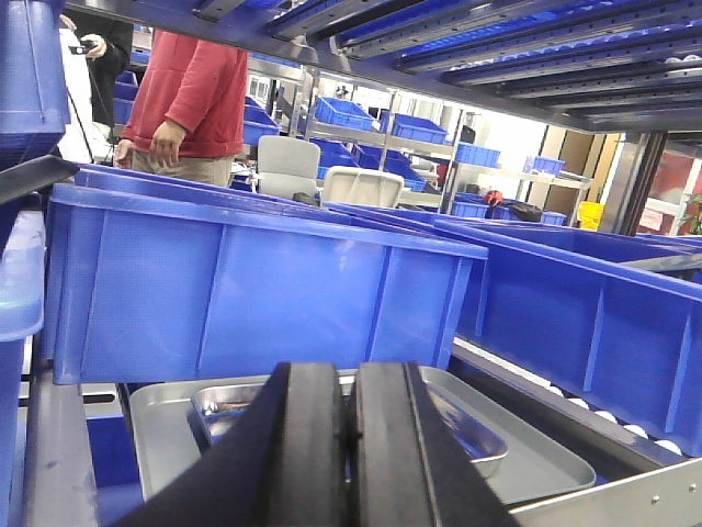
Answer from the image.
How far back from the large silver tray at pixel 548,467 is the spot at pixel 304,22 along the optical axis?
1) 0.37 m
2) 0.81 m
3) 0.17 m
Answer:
1
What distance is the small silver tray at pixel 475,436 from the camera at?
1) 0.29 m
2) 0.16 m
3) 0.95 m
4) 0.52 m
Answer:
4
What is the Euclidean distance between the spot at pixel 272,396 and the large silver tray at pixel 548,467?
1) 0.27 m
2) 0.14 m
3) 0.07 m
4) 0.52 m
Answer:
4
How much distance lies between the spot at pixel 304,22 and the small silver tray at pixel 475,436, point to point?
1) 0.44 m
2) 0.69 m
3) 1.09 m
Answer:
2
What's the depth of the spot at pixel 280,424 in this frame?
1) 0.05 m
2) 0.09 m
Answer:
2
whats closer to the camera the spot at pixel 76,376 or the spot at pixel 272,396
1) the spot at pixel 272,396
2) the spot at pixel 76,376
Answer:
1
